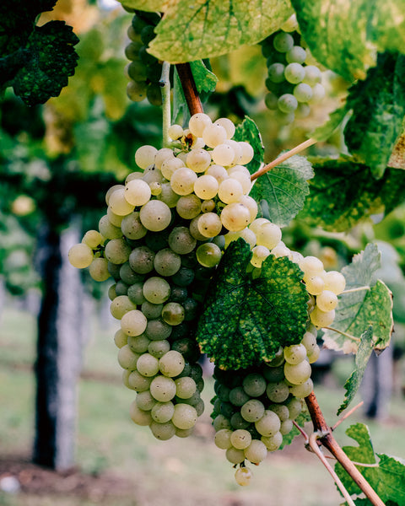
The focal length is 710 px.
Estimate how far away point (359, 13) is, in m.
0.319
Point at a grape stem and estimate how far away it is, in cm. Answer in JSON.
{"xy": [165, 102], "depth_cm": 41.5}
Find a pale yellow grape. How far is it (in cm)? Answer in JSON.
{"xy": [235, 217], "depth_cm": 35.4}
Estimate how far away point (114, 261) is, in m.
0.382
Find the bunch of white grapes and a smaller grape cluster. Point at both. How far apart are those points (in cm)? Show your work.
Bunch of white grapes: pixel (168, 263), depth ≈ 36.5 cm
Smaller grape cluster: pixel (290, 75), depth ≈ 50.0 cm
Difference across the image ≈ 15.3 cm
Depth difference = 50.0 - 36.5 = 13.5 cm
Total distance = √(difference across the image² + depth difference²) = √(15.3² + 13.5²) = 20.4 cm
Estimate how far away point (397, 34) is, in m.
0.316
